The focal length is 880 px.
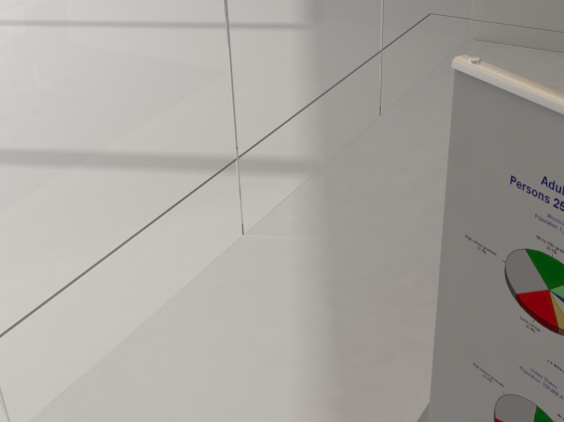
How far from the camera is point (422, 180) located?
18.7ft

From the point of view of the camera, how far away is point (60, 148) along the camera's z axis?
145 inches

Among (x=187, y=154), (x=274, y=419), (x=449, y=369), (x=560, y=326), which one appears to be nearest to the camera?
(x=560, y=326)

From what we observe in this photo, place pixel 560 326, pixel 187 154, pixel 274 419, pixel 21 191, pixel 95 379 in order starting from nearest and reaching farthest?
1. pixel 560 326
2. pixel 21 191
3. pixel 274 419
4. pixel 95 379
5. pixel 187 154

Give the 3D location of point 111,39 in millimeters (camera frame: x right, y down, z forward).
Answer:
(-726, -727, 3815)

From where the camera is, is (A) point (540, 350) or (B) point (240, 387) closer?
(A) point (540, 350)

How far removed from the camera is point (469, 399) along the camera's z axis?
6.69 feet

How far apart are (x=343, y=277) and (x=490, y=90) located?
316 centimetres

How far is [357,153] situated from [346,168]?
23 centimetres

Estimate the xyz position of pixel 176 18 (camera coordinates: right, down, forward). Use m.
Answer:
(-0.49, -0.89, 4.18)

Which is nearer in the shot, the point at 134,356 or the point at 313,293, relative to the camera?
the point at 134,356

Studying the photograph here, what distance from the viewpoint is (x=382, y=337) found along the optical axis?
14.2 ft

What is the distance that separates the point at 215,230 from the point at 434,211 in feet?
4.51

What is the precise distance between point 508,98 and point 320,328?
9.42 ft

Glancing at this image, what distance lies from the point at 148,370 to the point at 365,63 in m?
2.91

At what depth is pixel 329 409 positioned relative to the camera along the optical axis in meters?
3.88

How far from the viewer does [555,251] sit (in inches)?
65.3

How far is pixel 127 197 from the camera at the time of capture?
4148 millimetres

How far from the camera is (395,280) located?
4.74 meters

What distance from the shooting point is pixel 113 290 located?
13.8 feet

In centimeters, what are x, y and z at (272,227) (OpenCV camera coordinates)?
(-6, 10, 527)

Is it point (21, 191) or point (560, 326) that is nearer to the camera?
point (560, 326)

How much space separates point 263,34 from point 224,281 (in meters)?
1.36
